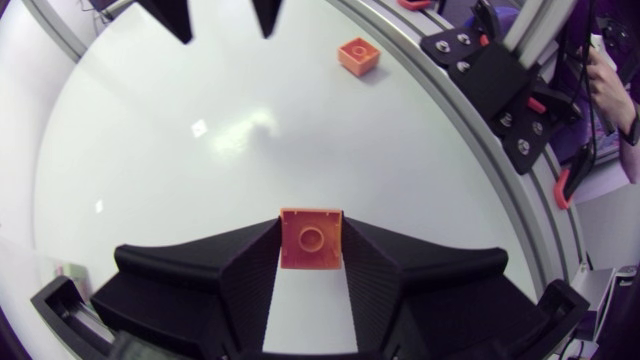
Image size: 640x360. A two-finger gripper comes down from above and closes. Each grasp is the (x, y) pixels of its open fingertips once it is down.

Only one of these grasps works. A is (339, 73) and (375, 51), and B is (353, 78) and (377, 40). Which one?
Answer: A

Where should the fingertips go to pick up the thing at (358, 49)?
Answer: [[335, 46], [387, 78]]

